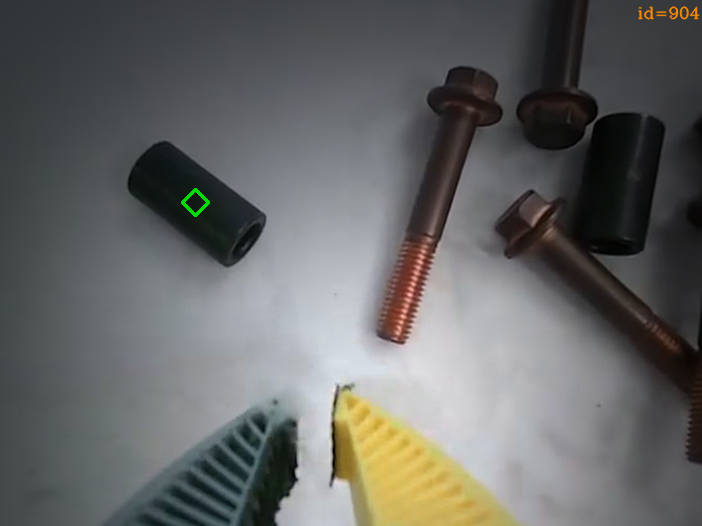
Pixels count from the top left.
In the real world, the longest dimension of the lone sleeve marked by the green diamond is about 3.8 centimeters.
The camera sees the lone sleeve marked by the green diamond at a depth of 15.7 centimeters.
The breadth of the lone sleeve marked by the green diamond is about 1.8 centimeters.
